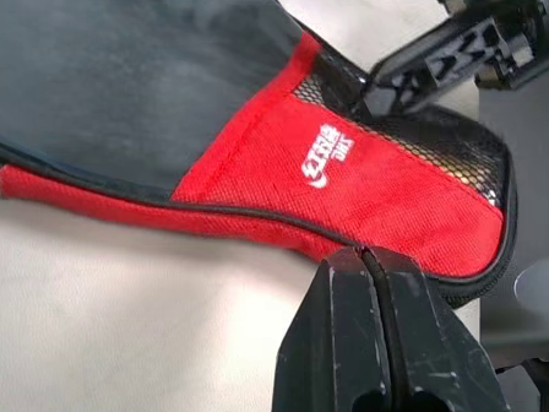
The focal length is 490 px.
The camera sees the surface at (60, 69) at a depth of 20 cm.
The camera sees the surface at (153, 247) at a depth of 17 cm.
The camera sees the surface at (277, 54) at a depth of 23 cm.
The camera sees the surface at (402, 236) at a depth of 18 cm.
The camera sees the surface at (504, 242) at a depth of 19 cm.
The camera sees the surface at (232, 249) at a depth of 18 cm.
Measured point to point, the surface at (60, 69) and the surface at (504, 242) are 19 cm apart.
